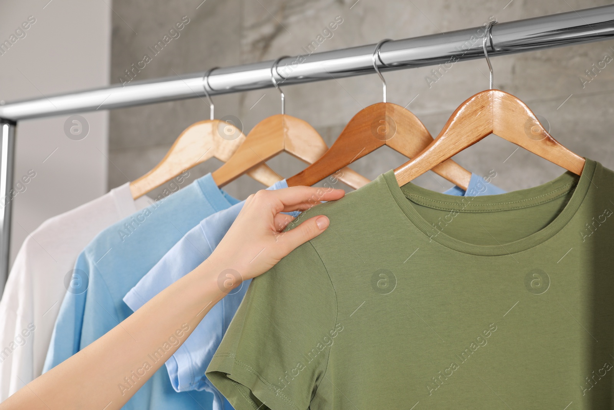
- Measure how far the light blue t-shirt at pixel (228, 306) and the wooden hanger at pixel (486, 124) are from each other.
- Roughly 397 millimeters.
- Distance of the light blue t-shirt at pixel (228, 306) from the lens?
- Roughly 874 millimeters.
